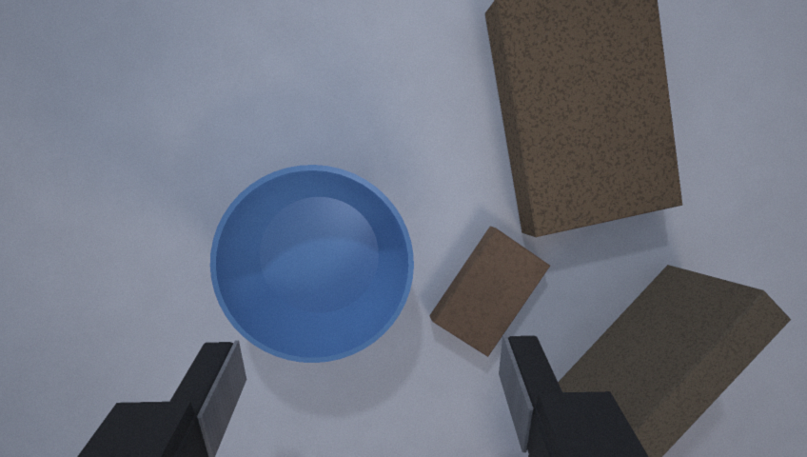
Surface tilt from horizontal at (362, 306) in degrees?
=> 49°.
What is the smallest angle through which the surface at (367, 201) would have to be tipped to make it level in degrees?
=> 59°.
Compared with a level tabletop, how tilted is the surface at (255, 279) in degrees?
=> 49°.
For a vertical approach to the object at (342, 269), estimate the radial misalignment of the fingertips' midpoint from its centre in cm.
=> 3.8 centimetres.
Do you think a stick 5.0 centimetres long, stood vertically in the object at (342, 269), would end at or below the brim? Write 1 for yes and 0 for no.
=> 0
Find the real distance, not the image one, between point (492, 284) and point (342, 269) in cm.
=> 7.7 centimetres.
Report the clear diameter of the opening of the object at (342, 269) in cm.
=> 8.3 centimetres.
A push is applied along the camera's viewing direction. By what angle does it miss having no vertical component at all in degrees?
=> 82°.
